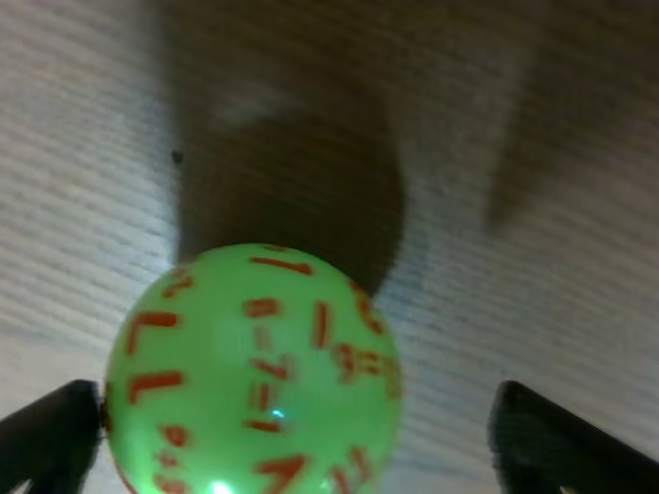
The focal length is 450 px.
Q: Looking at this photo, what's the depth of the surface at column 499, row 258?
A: Approximately 123 millimetres
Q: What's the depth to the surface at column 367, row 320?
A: Approximately 92 millimetres
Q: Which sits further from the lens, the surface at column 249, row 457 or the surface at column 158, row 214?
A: The surface at column 158, row 214
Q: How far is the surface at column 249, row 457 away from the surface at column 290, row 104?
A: Approximately 75 millimetres
